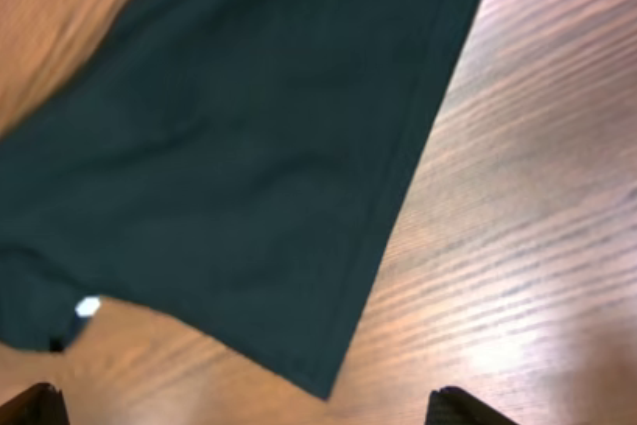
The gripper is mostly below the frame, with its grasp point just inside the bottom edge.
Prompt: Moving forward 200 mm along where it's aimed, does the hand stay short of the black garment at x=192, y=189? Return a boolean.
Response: True

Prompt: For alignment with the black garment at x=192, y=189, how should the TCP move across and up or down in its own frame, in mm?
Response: 45 to the left and 72 down

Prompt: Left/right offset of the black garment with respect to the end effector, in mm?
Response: 45 to the left

